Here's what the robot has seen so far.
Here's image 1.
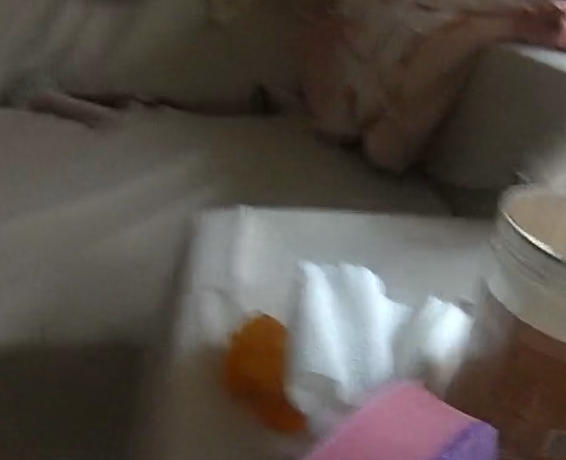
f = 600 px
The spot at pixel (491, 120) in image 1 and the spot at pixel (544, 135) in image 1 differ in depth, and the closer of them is the spot at pixel (544, 135) in image 1.
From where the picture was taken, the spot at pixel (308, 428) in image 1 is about 9 in away.
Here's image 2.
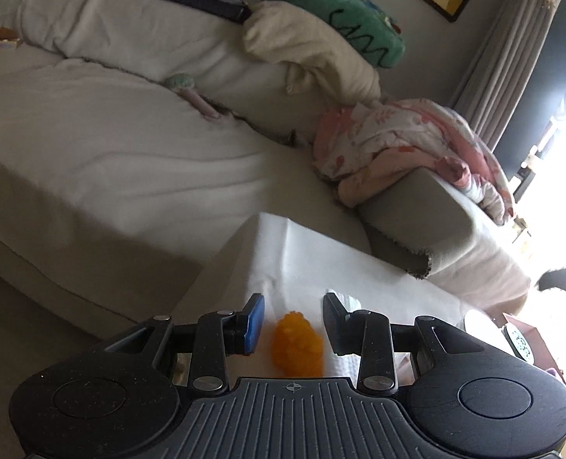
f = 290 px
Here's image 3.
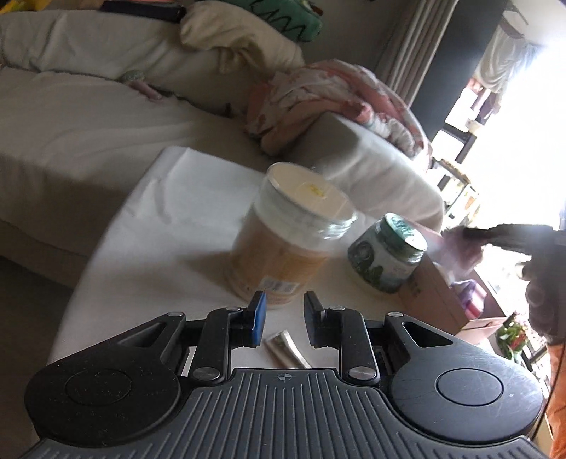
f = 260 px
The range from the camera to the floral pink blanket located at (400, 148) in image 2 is 23 in.
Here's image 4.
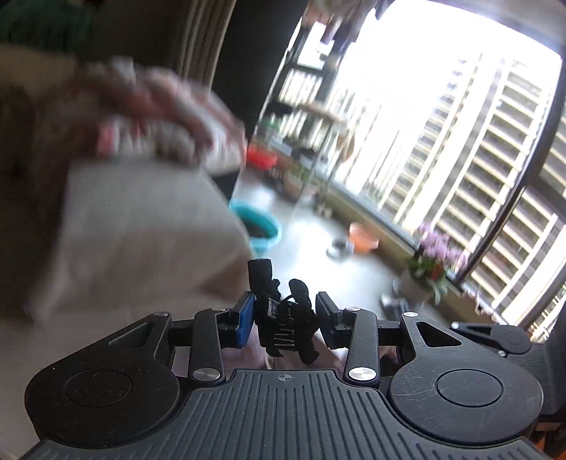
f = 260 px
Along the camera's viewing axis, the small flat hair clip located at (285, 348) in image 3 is 8 in out.
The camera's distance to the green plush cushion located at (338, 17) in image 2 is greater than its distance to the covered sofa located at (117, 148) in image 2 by 10 in.
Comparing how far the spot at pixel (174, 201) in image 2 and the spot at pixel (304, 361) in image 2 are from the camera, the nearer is the spot at pixel (304, 361) in image 2.
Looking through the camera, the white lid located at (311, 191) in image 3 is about 7 in away.
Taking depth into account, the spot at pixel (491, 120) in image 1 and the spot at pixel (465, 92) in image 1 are 3 in apart.
